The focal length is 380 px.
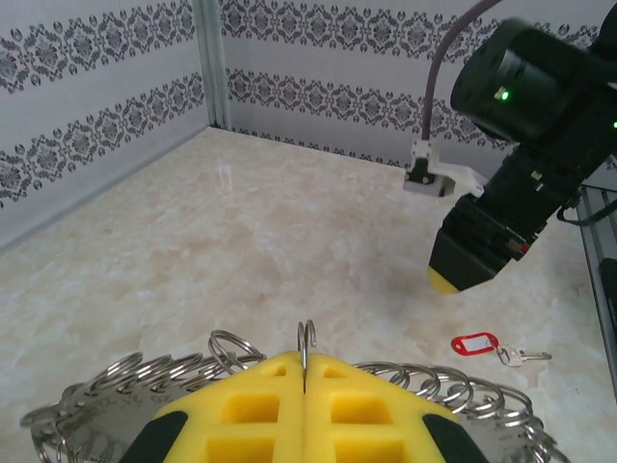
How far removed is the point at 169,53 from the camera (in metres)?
0.720

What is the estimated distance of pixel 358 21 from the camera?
2.168ft

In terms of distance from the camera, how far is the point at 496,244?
0.310 metres

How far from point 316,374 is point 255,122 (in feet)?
2.774

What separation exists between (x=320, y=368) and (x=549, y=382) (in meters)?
0.382

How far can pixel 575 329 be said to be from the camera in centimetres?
41.1

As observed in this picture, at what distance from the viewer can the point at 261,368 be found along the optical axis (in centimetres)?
8.1

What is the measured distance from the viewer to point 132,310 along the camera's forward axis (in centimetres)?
42.5

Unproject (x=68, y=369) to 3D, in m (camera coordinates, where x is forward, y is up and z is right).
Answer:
(0.365, -0.131, -0.227)

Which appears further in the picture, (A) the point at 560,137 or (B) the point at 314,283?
(B) the point at 314,283

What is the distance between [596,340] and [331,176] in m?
0.433

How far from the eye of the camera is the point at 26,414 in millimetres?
331

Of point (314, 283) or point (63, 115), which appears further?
point (63, 115)

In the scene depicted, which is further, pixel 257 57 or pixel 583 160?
pixel 257 57

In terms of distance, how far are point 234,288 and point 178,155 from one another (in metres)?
0.377

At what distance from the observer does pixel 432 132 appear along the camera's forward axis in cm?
71.1

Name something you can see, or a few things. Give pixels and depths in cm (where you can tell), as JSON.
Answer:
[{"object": "keyring", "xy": [424, 383]}, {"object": "red-tagged key", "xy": [477, 343], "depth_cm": 39.4}]

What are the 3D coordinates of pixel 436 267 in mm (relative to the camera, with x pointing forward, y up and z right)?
(344, -30, 122)
